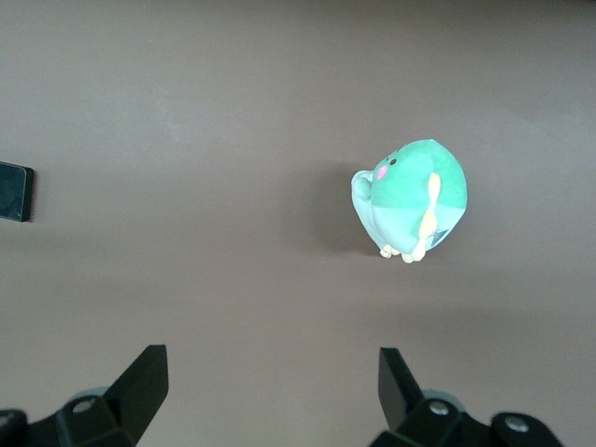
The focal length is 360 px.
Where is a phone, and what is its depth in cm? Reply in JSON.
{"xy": [14, 191], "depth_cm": 54.7}
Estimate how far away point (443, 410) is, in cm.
10.3
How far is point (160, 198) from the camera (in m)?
0.558
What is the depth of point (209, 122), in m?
0.542
